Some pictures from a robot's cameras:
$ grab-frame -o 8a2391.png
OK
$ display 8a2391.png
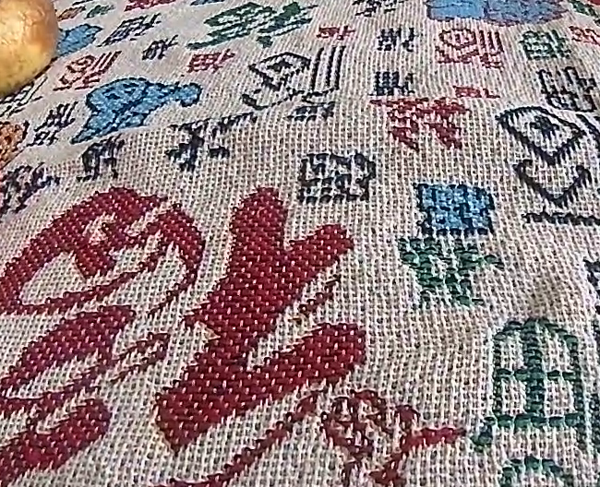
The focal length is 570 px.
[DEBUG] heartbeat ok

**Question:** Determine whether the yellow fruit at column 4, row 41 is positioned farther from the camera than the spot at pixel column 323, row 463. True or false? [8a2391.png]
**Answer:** True.

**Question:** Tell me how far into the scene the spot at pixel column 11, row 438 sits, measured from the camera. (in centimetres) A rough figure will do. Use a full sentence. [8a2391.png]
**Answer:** The z-distance from the camera to the spot at pixel column 11, row 438 is 13 cm.

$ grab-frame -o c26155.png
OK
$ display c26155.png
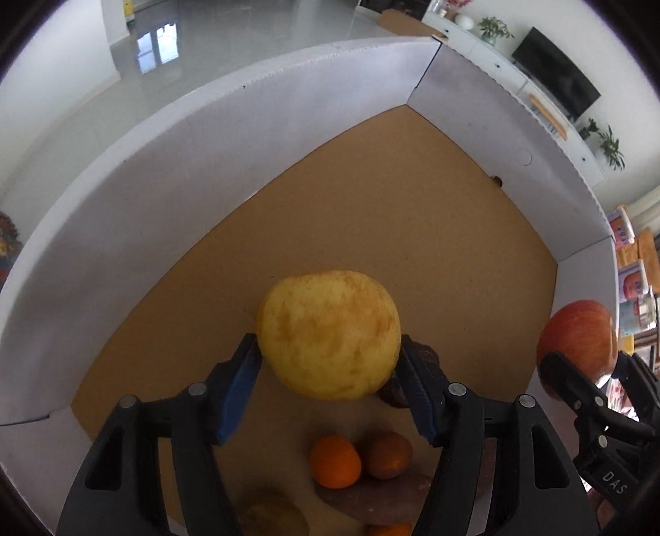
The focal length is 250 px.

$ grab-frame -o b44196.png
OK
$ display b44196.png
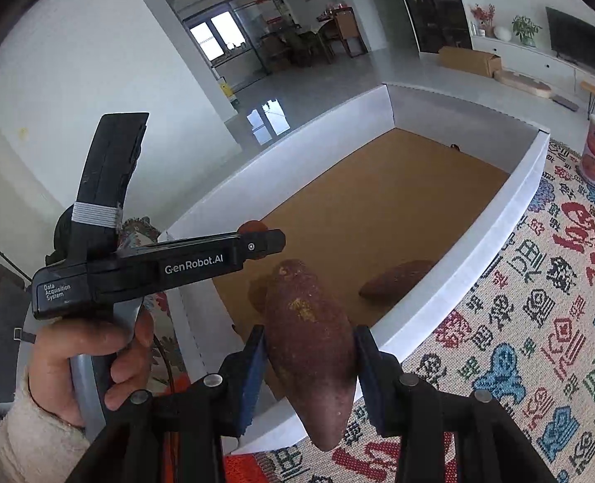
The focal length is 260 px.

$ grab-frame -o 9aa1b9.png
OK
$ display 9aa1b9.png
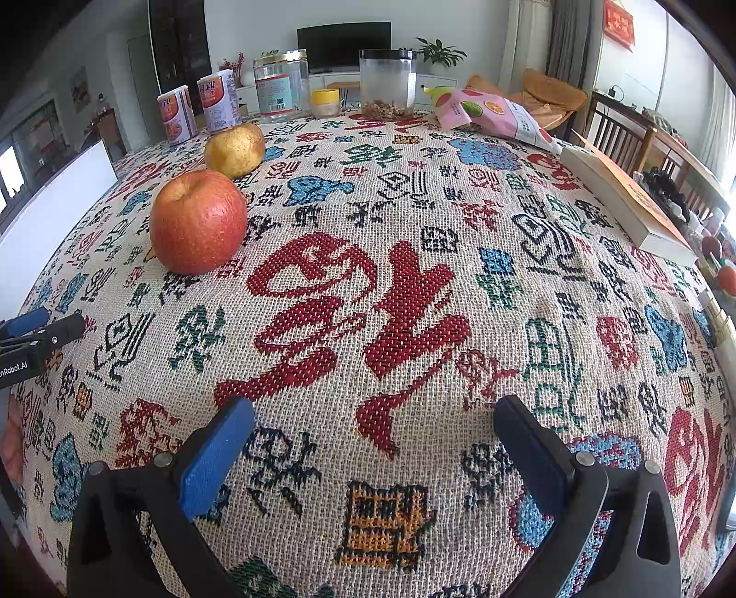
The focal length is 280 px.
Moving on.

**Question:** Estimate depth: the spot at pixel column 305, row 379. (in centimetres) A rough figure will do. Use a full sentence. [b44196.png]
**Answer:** The picture puts the spot at pixel column 305, row 379 at a depth of 9 cm.

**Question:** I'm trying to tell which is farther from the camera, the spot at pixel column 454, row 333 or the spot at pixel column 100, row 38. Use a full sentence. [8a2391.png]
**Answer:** Of the spot at pixel column 454, row 333 and the spot at pixel column 100, row 38, the one sitting further away is the spot at pixel column 100, row 38.

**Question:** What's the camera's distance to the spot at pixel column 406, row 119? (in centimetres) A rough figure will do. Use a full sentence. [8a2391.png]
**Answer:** The picture puts the spot at pixel column 406, row 119 at a depth of 19 cm.

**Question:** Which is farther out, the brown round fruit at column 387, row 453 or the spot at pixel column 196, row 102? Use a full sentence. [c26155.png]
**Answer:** Checking the brown round fruit at column 387, row 453 against the spot at pixel column 196, row 102, the farther from the camera turns out to be the brown round fruit at column 387, row 453.

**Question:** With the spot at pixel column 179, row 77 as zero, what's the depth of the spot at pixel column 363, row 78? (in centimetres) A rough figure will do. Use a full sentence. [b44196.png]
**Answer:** The camera's distance to the spot at pixel column 363, row 78 is greater than its distance to the spot at pixel column 179, row 77 by 93 cm.

